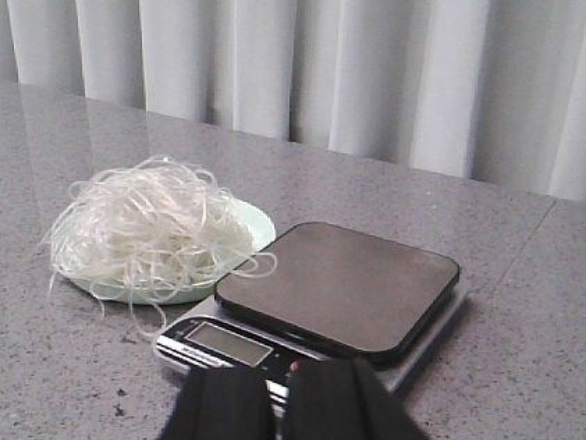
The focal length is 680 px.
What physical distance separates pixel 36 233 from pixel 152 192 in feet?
0.52

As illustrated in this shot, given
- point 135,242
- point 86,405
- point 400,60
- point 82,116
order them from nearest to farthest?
point 86,405 → point 135,242 → point 400,60 → point 82,116

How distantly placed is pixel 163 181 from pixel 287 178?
23.9cm

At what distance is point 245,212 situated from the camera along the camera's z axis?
2.073 feet

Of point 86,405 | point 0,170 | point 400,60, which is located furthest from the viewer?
point 400,60

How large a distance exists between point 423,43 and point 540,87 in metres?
0.14

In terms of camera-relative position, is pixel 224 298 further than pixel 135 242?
No

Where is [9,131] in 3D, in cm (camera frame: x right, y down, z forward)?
(-36.9, -11.5, 88.2)

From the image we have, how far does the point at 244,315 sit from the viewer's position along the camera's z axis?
1.500ft

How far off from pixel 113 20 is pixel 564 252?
69.4 centimetres

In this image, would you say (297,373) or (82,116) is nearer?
(297,373)

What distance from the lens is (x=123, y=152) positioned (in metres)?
0.82

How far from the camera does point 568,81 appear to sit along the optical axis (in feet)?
2.35

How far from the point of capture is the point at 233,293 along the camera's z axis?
1.529 ft

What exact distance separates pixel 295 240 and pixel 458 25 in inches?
13.31

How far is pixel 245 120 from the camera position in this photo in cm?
90.8

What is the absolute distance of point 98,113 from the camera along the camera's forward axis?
38.04 inches

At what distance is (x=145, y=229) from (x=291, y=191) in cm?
24.9

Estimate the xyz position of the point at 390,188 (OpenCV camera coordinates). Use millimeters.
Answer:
(105, -34, 745)

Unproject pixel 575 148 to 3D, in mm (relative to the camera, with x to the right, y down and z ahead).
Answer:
(289, -73, 721)

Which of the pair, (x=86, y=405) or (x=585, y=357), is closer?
(x=86, y=405)

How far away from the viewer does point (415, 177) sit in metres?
0.78

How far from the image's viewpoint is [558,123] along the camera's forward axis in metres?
0.74
